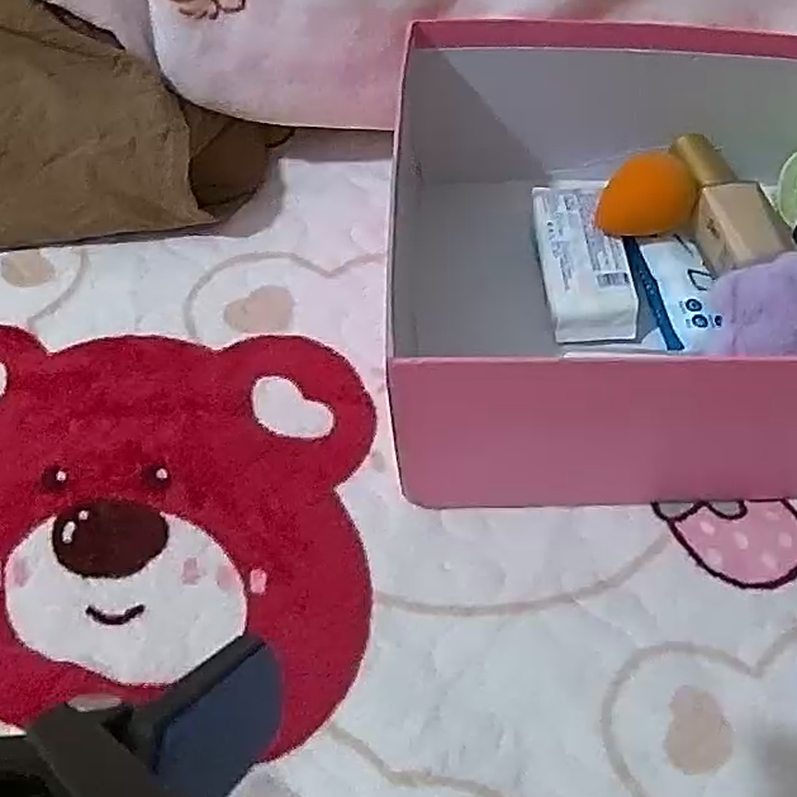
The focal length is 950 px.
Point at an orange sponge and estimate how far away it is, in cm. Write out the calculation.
Location: (641, 194)
Edge pixels: (602, 191), (697, 196)
Apparent size = sqrt((697 - 602)^2 + (196 - 191)^2) = 95 px
Physical size ≈ 4.7 cm
Distance = focal length * physical size / apparent size = 950 * 4.7 / 95 = 47.0 cm
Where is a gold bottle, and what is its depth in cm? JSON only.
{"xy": [725, 207], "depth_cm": 44.6}
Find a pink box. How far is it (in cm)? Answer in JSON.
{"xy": [725, 431], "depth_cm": 36.2}
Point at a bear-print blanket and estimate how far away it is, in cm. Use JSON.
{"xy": [115, 535], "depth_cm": 38.0}
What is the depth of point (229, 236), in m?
0.477
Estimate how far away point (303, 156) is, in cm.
51.7
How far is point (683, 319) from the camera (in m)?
0.440
